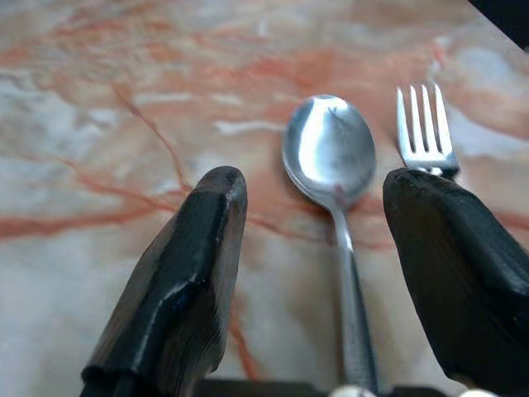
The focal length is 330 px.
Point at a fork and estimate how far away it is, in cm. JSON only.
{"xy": [428, 159], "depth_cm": 14.5}
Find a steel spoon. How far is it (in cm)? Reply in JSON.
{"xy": [330, 150], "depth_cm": 13.7}
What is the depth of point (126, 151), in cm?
16.0
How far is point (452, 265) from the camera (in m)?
0.06
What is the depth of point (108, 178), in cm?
14.8
